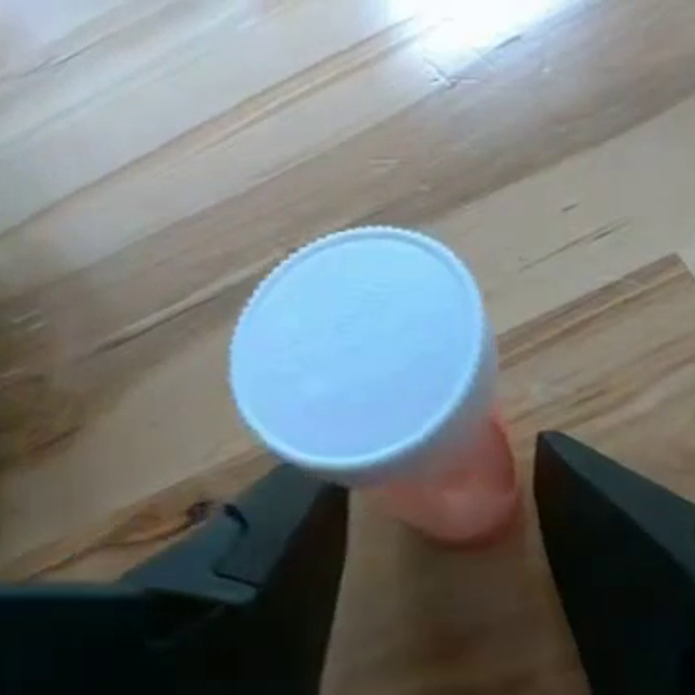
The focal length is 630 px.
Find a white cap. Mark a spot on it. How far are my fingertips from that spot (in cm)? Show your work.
Where the fingertips would meet: at (454, 462), depth ≈ 11.0 cm
White cap: at (363, 346), depth ≈ 6.0 cm
Ahead = object depth − fingertip depth = 6.0 − 11.0 = -5.0 cm
Right of the fingertips ≈ -1.3 cm
Down from the fingertips ≈ -2.0 cm
Total distance = √(ahead² + right² + down²) = √((-5.0)² + (-1.3)² + (-2.0)²) = 5.5 cm
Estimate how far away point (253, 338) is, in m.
0.063
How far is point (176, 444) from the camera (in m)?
0.136
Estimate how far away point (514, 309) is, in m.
0.127
